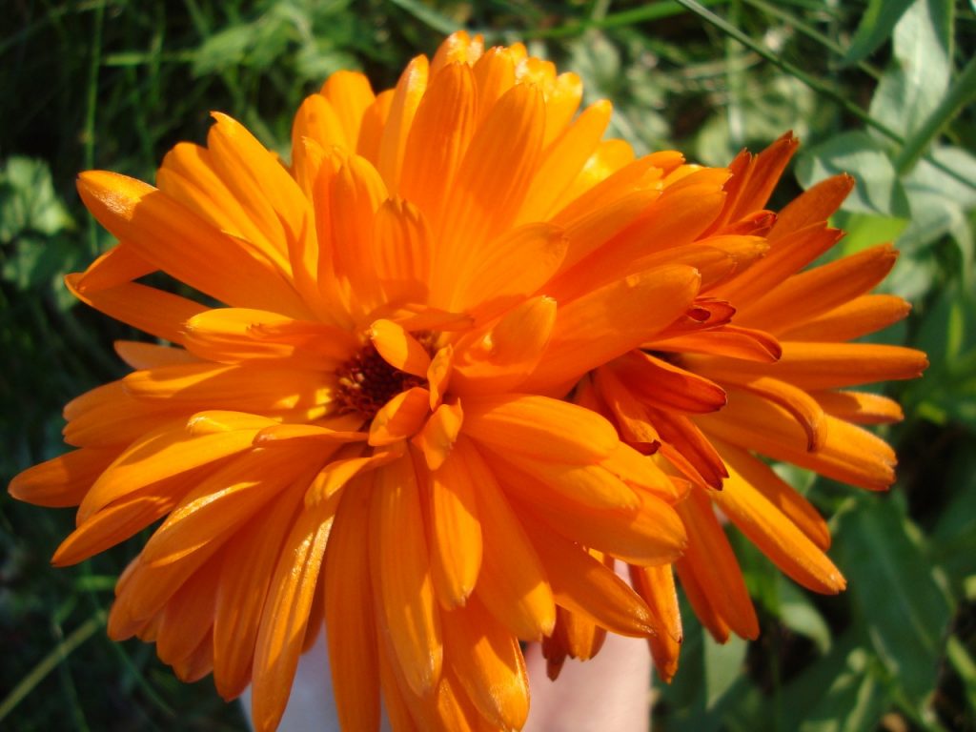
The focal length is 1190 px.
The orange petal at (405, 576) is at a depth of 11 centimetres.
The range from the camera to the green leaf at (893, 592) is 17 centimetres.
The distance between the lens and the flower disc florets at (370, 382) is 12 centimetres.
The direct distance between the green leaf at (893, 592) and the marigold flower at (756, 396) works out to 6 centimetres.
